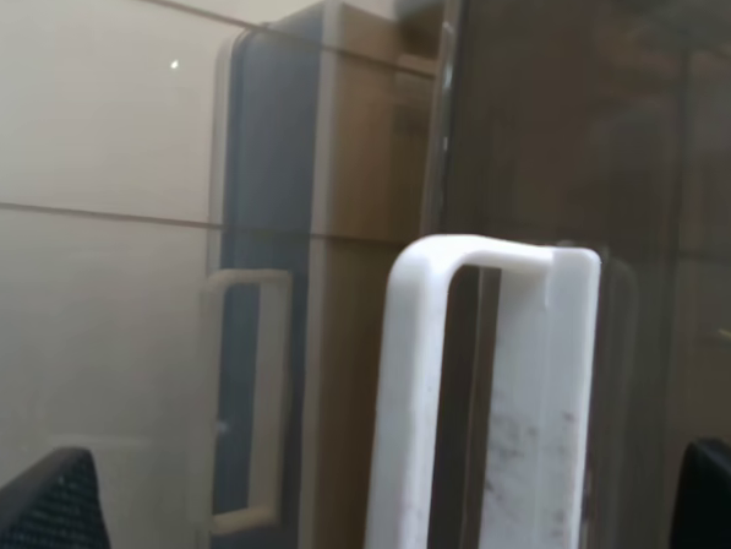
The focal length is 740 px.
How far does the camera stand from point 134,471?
0.322 m

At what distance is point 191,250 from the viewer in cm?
32.7

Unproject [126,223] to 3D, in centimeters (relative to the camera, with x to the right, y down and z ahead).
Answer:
(-9.9, -2.1, 31.2)

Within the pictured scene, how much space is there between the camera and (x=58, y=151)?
295mm

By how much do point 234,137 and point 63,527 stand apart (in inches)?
9.83

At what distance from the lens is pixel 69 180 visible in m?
0.298

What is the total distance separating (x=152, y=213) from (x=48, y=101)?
0.192 feet

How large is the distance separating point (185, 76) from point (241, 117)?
28 mm

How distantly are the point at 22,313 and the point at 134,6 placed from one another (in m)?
0.130

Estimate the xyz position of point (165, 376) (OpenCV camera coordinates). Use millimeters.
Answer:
(-87, 44, 326)

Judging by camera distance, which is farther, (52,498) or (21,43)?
(21,43)

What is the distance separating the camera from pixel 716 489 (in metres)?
0.106

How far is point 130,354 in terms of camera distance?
317 millimetres

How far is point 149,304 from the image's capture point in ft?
1.049

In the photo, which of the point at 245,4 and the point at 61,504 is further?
the point at 245,4

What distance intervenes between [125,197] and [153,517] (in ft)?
0.456

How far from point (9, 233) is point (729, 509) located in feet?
0.871

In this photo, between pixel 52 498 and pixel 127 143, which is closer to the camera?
pixel 52 498

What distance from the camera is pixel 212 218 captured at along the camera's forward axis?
330 mm

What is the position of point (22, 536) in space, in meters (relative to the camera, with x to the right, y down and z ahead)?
(-0.043, 0.033, 0.095)

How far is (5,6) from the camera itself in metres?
0.278
